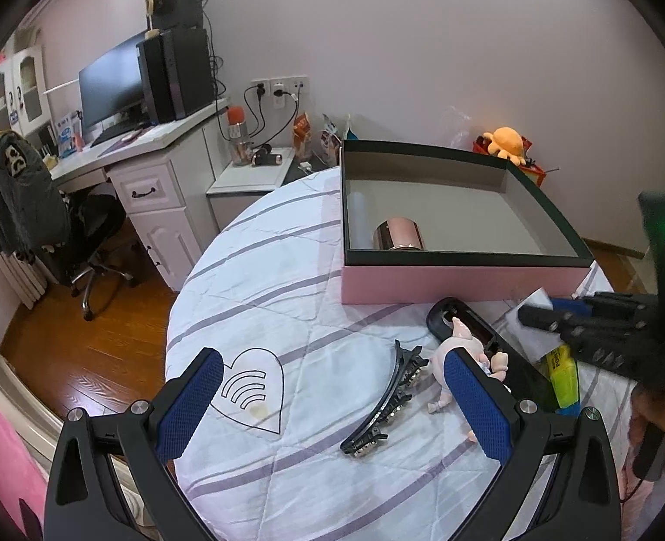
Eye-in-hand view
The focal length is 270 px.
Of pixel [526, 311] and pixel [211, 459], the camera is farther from pixel [526, 311].
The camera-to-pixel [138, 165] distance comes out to 63.9 cm.
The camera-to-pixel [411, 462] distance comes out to 13.5 cm.
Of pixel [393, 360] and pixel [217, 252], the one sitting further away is pixel [217, 252].
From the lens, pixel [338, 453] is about 14.1 cm away.
